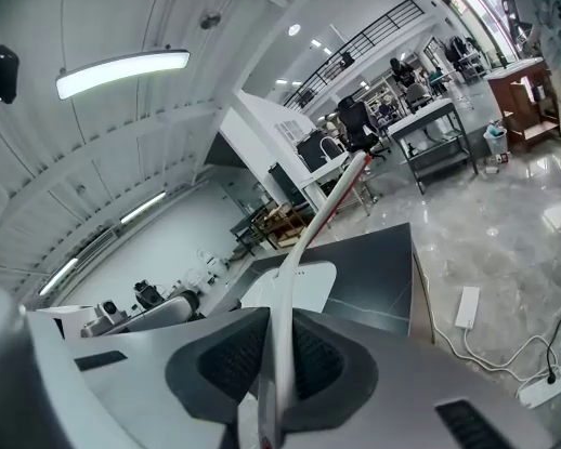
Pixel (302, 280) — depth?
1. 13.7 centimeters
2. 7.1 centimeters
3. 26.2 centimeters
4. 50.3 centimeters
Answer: 4.
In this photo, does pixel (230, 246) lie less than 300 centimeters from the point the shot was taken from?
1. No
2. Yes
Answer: 1.
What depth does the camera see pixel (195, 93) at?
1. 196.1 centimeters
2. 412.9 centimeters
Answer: 1.
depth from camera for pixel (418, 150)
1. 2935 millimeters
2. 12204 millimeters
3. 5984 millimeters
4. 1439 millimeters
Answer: 4.
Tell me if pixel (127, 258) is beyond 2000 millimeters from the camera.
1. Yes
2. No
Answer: 1.
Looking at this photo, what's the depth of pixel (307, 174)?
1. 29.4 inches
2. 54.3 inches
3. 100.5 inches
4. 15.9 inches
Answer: 3.
